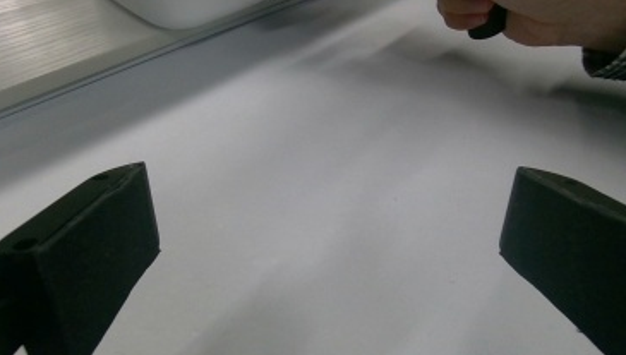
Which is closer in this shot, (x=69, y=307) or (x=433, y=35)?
(x=69, y=307)

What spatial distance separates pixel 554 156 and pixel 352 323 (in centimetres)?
16.4

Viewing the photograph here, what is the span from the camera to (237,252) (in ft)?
0.51

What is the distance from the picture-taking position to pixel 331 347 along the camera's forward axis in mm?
135

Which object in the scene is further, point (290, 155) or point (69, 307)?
point (290, 155)

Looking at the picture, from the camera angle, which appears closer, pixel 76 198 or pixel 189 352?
pixel 76 198

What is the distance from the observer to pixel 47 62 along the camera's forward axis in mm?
190

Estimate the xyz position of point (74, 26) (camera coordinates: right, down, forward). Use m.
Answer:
(-0.138, -0.087, 0.213)

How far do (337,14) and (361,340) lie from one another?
24.4cm

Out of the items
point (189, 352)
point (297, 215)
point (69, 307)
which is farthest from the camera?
point (297, 215)

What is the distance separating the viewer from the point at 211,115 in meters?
0.20

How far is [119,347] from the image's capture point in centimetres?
12.5

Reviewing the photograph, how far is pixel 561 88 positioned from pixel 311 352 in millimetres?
257

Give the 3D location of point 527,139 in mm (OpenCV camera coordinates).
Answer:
(130, -23, 228)

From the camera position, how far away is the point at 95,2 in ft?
0.76

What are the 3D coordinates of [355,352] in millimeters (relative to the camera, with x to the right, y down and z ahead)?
(16, 64, 135)

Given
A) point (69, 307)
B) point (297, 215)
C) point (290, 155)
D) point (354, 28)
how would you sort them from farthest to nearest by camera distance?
point (354, 28), point (290, 155), point (297, 215), point (69, 307)

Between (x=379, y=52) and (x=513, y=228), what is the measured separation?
202 mm

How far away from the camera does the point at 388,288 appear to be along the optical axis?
153 mm

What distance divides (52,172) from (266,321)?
12.0 centimetres

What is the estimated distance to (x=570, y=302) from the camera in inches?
3.08

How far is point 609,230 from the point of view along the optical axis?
0.07m

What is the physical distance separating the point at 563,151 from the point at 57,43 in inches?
11.66
